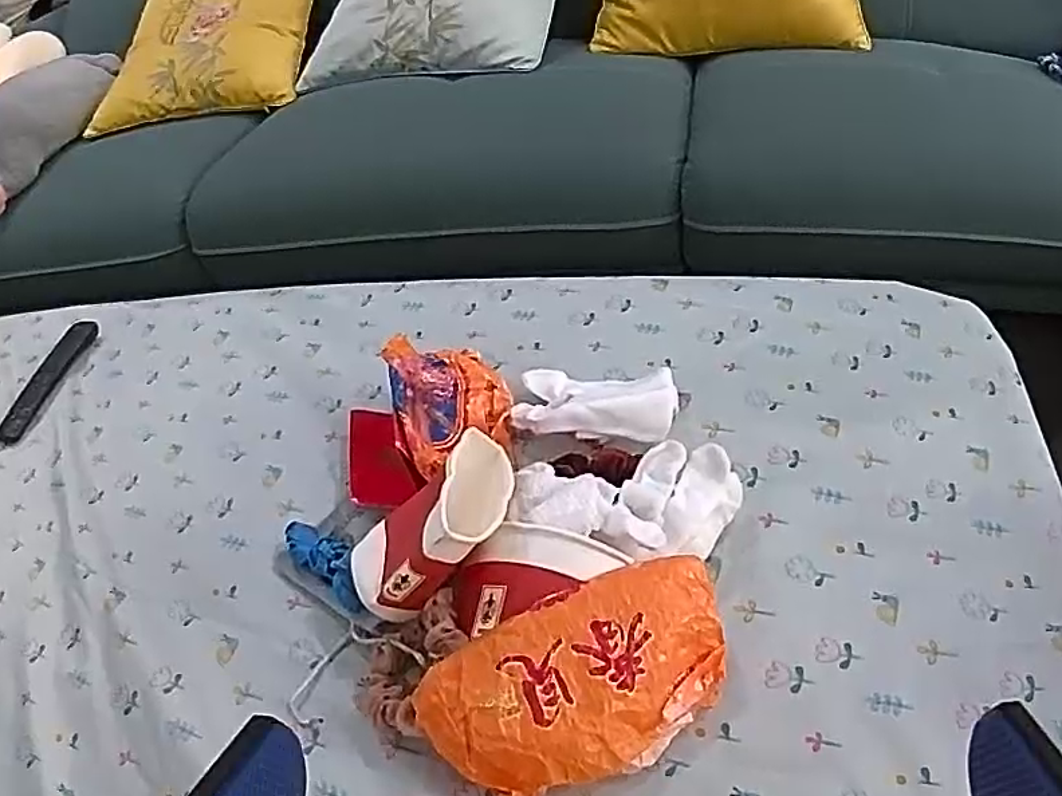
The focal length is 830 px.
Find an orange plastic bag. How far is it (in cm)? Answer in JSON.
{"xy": [578, 689], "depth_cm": 35.2}
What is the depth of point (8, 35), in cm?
124.4
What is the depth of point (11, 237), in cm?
105.7
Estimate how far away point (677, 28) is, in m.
1.152
